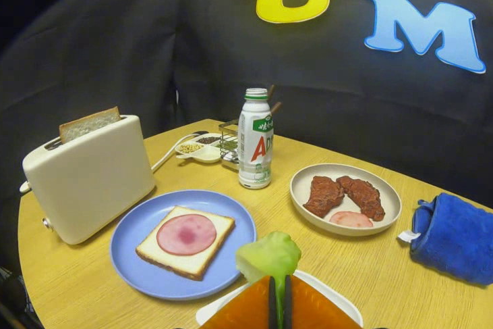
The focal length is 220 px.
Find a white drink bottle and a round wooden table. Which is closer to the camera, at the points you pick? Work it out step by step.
White drink bottle: pixel (255, 139), depth ≈ 36.2 cm
Round wooden table: pixel (421, 305), depth ≈ 18.8 cm
Compare the depths: 18.8 < 36.2
Closer: round wooden table
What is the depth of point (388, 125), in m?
0.529
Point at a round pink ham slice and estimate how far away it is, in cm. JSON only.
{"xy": [186, 234], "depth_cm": 26.3}
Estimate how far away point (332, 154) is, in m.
0.593
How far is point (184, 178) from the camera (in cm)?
43.6
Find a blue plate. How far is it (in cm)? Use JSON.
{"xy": [137, 271], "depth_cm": 21.2}
